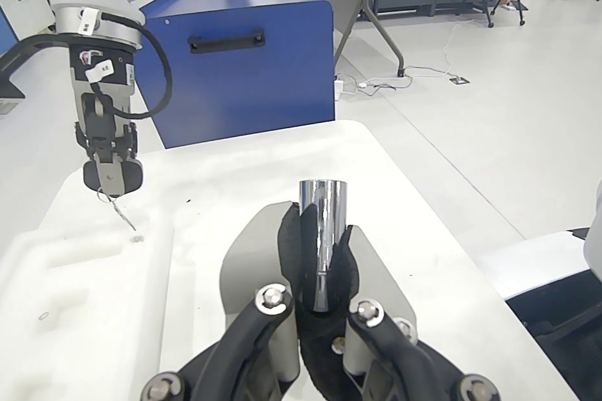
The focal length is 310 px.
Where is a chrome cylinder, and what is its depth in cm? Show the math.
Pixel: (322, 199)
Endpoints: (323, 180), (323, 311)
Span in pixels = 311 − 180 = 131 px
Real span ≈ 5.2 cm
Distance from the camera = focal length × real span / span in pixels = 310 × 5.2 / 131 = 12.3 cm
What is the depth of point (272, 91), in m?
0.641
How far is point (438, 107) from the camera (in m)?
2.122
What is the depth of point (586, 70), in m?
2.551
